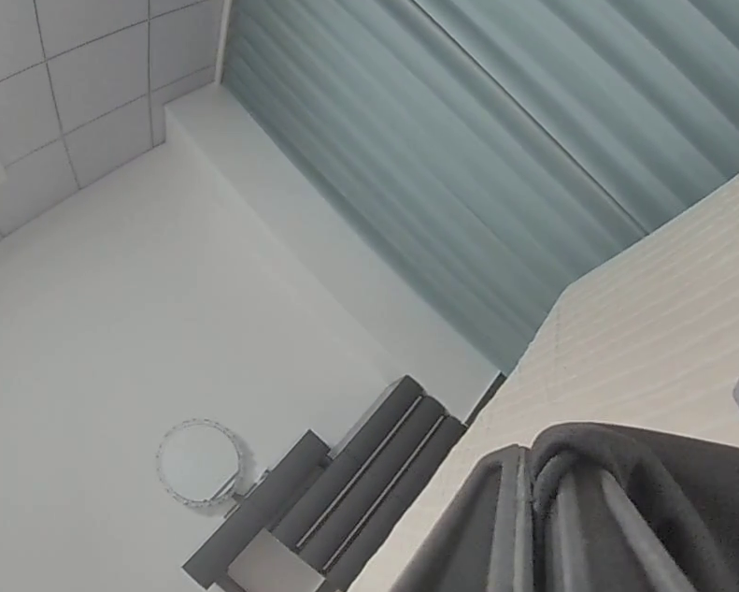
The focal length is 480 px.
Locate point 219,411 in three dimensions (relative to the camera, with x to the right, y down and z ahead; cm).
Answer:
(-91.5, 69.3, 301.8)

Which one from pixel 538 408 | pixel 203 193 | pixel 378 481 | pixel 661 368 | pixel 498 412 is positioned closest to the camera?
pixel 661 368

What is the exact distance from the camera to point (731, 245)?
857mm

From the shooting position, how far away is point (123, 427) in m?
2.858

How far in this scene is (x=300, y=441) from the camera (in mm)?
2742

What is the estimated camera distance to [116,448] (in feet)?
9.224

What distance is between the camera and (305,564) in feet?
8.826

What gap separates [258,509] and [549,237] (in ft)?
6.662

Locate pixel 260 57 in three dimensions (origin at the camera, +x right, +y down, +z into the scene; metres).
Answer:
(-0.748, -1.430, 2.858)

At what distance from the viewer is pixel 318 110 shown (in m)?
2.759

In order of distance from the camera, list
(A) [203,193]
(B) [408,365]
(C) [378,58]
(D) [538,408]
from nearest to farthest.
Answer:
(D) [538,408]
(C) [378,58]
(B) [408,365]
(A) [203,193]

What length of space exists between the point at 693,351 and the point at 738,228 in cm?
37.8

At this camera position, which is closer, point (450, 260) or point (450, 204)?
point (450, 204)

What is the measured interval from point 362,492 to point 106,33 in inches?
109.02

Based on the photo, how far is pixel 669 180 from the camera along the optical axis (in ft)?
5.023

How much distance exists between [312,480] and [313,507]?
0.153 meters

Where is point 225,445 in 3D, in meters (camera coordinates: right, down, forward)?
(-0.865, 0.879, 2.942)

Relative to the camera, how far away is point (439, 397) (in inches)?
119.57

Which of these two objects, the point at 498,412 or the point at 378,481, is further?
the point at 378,481

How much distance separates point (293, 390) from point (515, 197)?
1.849 meters

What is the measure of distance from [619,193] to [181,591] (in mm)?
3070

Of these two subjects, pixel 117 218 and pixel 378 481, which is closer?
pixel 378 481

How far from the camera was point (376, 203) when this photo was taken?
2.934m
